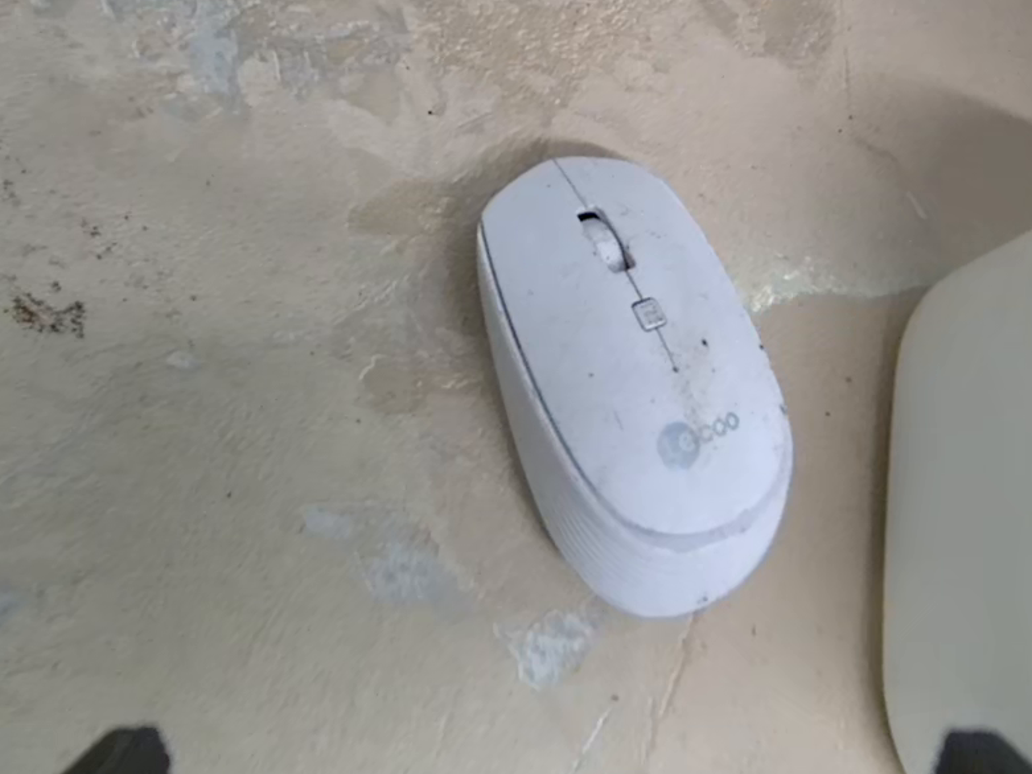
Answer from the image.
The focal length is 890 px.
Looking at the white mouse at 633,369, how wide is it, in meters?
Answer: 0.057m
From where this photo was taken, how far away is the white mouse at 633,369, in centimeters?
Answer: 18.3cm
